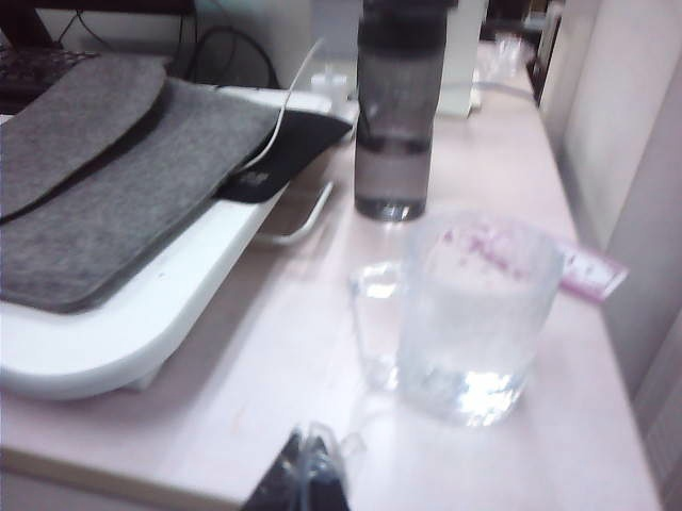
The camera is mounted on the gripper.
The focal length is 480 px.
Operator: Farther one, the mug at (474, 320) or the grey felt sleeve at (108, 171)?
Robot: grey felt sleeve
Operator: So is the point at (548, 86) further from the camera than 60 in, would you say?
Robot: nope
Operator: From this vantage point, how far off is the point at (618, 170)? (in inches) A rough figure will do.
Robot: 18
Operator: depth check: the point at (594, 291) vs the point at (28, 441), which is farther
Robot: point at (594, 291)
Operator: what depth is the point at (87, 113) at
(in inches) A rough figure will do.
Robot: 16
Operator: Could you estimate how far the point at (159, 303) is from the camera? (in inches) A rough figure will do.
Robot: 10
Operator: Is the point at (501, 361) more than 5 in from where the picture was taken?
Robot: yep
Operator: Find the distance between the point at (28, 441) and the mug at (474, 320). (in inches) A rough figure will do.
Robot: 10
